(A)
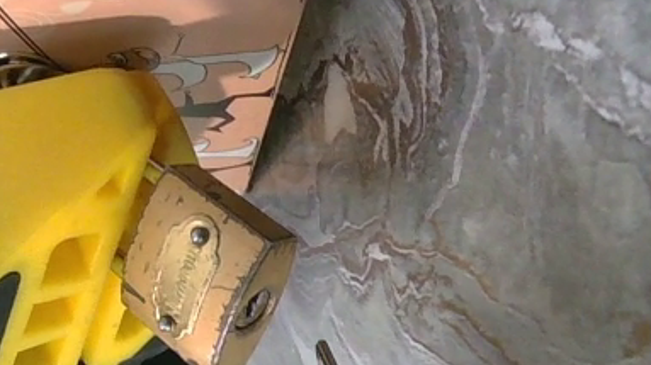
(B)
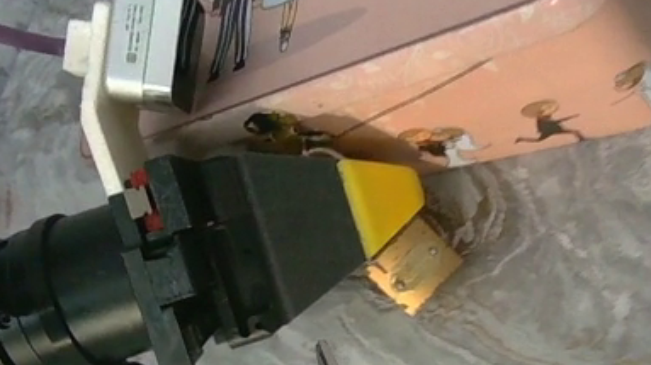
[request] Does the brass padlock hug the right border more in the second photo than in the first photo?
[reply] yes
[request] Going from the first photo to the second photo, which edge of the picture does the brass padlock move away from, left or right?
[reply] left
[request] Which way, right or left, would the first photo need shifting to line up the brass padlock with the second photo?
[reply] right
